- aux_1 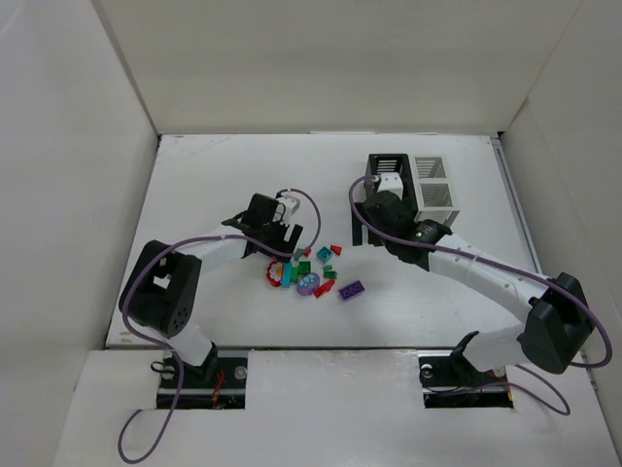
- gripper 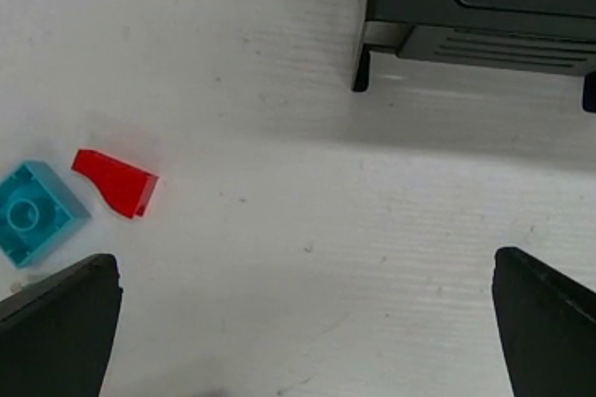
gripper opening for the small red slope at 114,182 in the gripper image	17 millimeters
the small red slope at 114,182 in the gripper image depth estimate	269 millimeters
